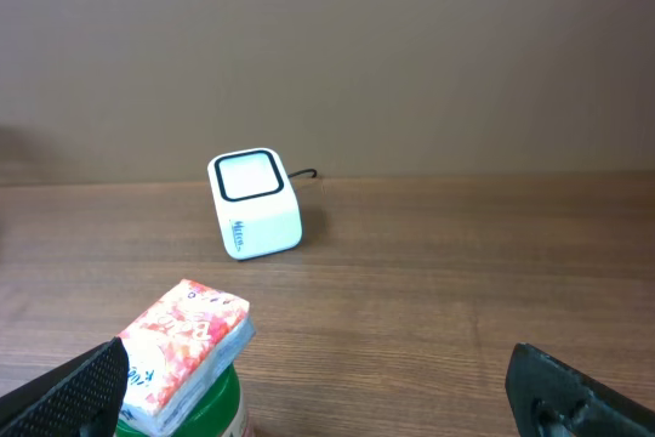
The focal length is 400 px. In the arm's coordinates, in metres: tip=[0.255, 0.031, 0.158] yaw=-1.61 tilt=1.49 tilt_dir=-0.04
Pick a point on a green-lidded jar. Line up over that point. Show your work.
Green-lidded jar: at (217, 419)
Where the gripper would land: below the image
Error right in the image ≈ -0.057 m
Error up in the image ≈ 0.054 m
Image right, in the arm's axes = (cos(yaw), sin(yaw)) = (cos(-1.61), sin(-1.61)) = (-0.039, -0.999)
Image up, in the arm's axes = (-sin(yaw), cos(yaw)) = (0.999, -0.039)
Move = error right · image right + error up · image up = -0.057 · (-0.039, -0.999) + 0.054 · (0.999, -0.039) = (0.056, 0.055) m
New position = tip + move = (0.255, 0.031) + (0.056, 0.055) = (0.311, 0.086) m
Distance to move = √(0.056² + 0.055²) = 0.078 m
Lined up already (within 0.02 m)? 0.078 ≥ 0.02, so no
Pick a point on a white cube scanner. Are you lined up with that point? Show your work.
White cube scanner: at (255, 200)
Where the gripper would land: below the image
Error right in the image ≈ -0.079 m
Error up in the image ≈ 0.321 m
Image right, in the arm's axes = (cos(yaw), sin(yaw)) = (cos(-1.61), sin(-1.61)) = (-0.039, -0.999)
Image up, in the arm's axes = (-sin(yaw), cos(yaw)) = (0.999, -0.039)
Move = error right · image right + error up · image up = -0.079 · (-0.039, -0.999) + 0.321 · (0.999, -0.039) = (0.324, 0.066) m
New position = tip + move = (0.255, 0.031) + (0.324, 0.066) = (0.579, 0.097) m
Distance to move = √(0.324² + 0.066²) = 0.331 m
Lined up (within 0.02 m)? 0.331 ≥ 0.02, so no
